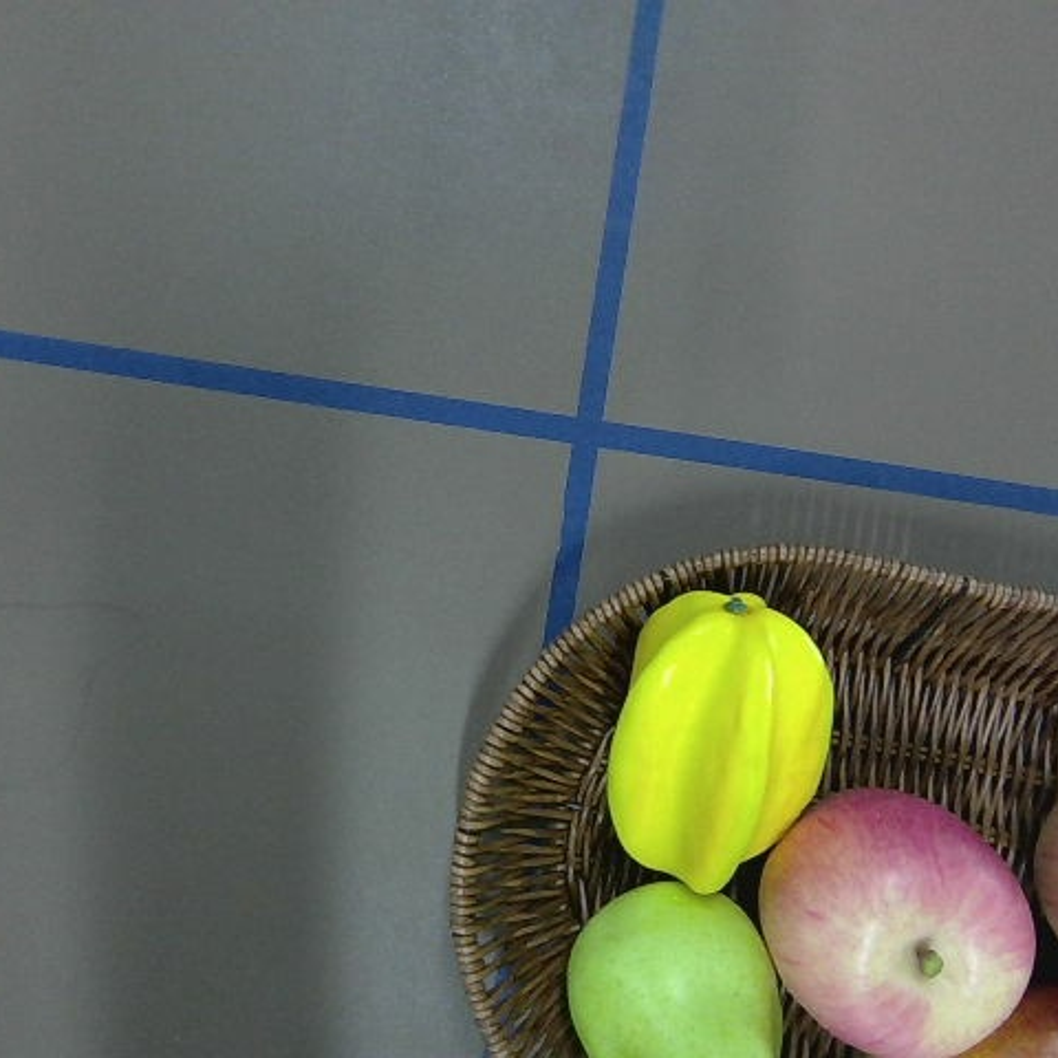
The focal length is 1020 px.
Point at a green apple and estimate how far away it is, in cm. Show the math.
Position in the image: (668, 964)
Opposite edges: (567, 969), (772, 969)
Span in the image = 772 - 567 = 205 px
True span: about 6.9 cm
Depth = focal length * true span / span in the image = 1020 * 6.9 / 205 = 34.3 cm
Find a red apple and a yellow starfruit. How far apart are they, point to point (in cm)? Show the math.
Red apple: at (893, 915), depth: about 31.1 cm
Yellow starfruit: at (717, 754), depth: about 31.2 cm
Offset across the image: about 7.3 cm
Depth offset = 31.2 - 31.1 = 0.1 cm
Distance = sqrt(offset across the image^2 + depth offset^2) = sqrt(7.3^2 + 0.1^2) = 7.3 cm
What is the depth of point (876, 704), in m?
0.380
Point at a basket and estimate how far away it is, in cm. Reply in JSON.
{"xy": [981, 693], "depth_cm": 37.8}
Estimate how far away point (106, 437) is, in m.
0.375
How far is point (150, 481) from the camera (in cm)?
37.6
